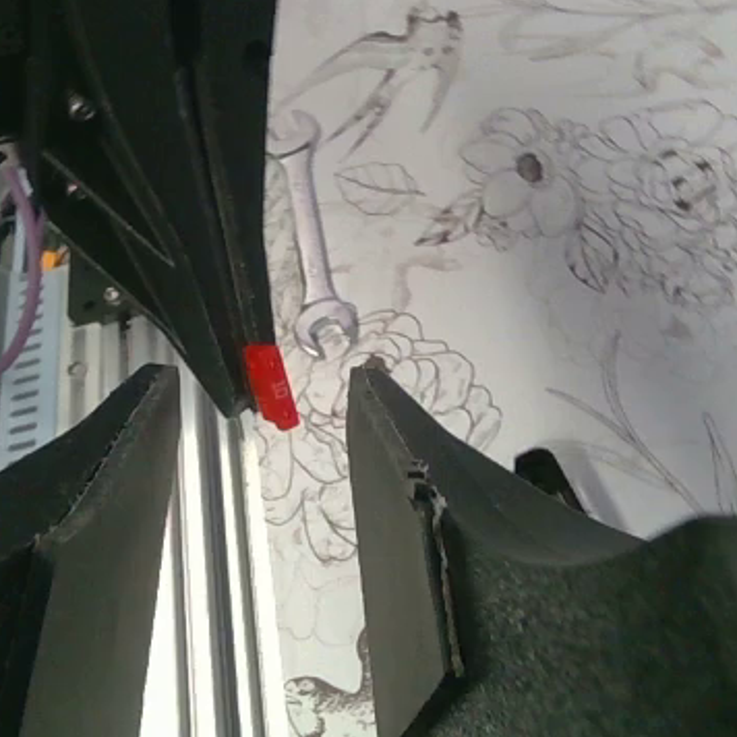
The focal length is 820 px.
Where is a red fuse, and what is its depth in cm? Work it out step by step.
Position in the image: (263, 363)
Edges: (258, 346), (283, 429)
Size in pixels = √((283 - 258)² + (429 - 346)²) = 87 px
Real size ≈ 2.0 cm
Depth = focal length · real size / size in pixels = 820 · 2.0 / 87 = 18.9 cm
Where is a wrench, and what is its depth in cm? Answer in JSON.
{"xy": [330, 315], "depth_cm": 47.0}
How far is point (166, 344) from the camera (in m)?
0.492
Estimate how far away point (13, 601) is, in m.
0.055
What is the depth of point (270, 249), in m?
0.508
